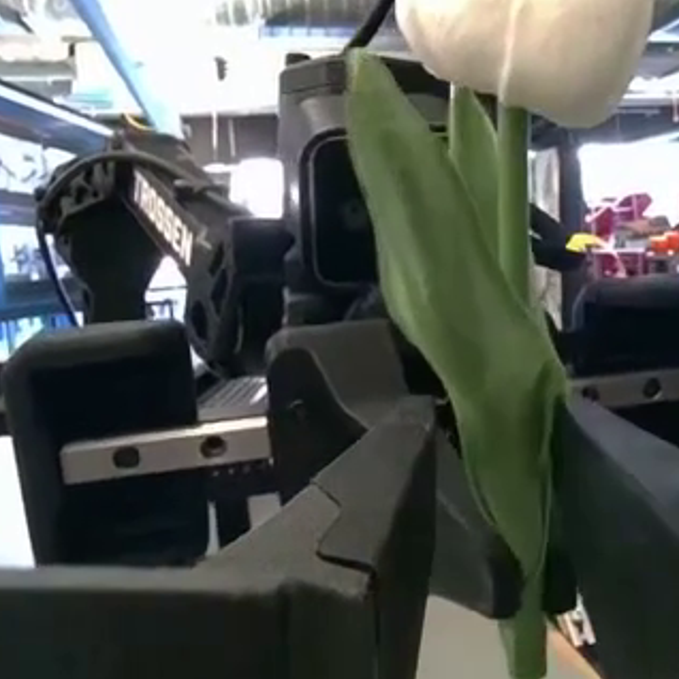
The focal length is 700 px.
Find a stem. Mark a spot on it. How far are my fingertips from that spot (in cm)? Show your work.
Where the fingertips would meet: pixel (499, 439), depth ≈ 11.0 cm
Stem: pixel (511, 118), depth ≈ 10.3 cm
Forward = object depth − fingertip depth = 10.3 − 11.0 = -0.7 cm
Right of the fingertips ≈ 0.1 cm
Down from the fingertips ≈ -4.9 cm
Straight-line distance = √(forward² + right² + down²) = √((-0.7)² + 0.1² + (-4.9)²) = 5.0 cm
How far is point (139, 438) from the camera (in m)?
0.166
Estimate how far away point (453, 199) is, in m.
0.102
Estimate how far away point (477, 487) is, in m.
0.107
